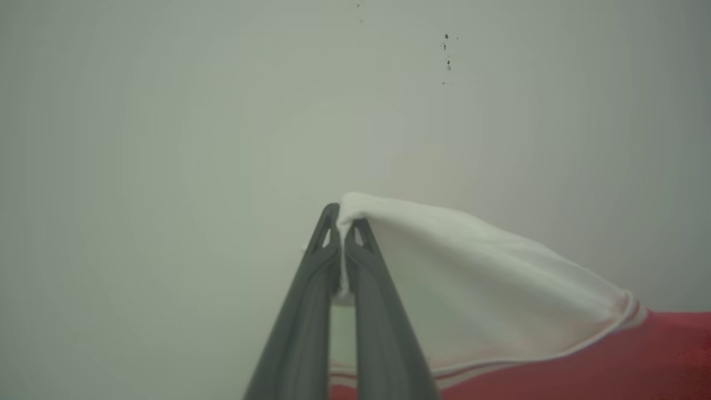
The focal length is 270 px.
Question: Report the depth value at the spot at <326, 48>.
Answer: ~377 mm

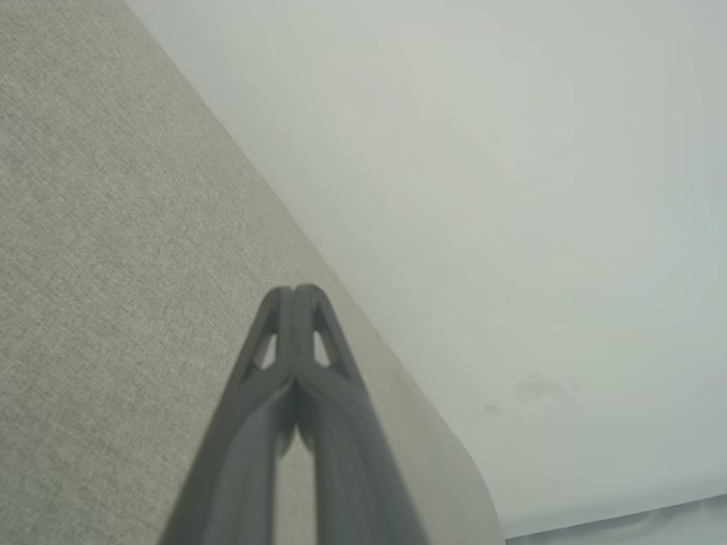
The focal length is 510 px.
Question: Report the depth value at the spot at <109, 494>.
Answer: ~176 mm

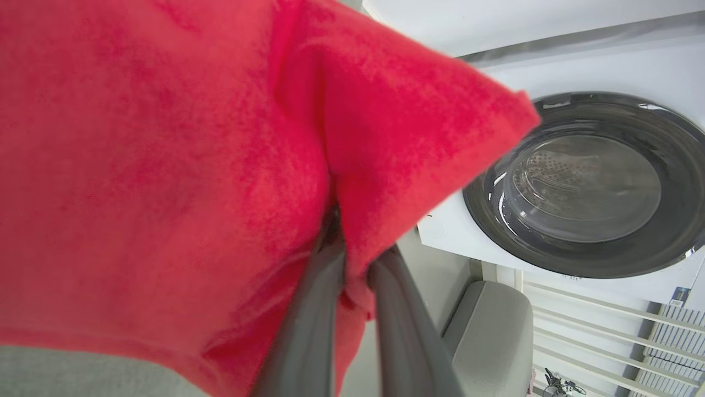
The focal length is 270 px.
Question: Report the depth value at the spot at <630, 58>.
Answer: ~381 mm

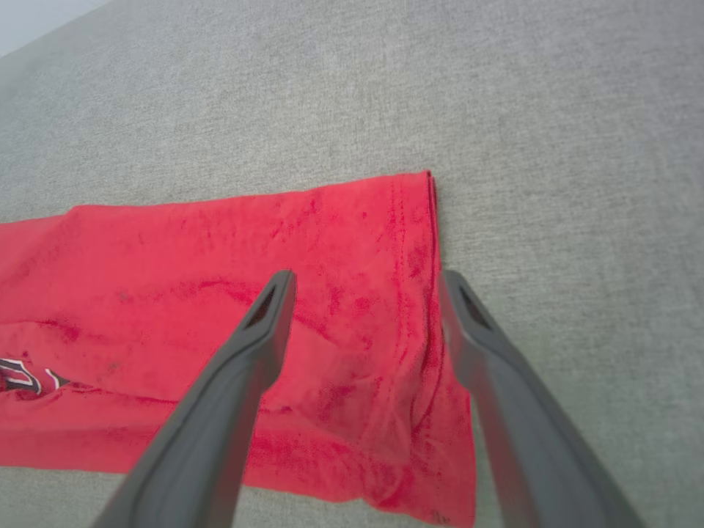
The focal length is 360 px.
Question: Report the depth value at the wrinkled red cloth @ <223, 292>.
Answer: ~178 mm

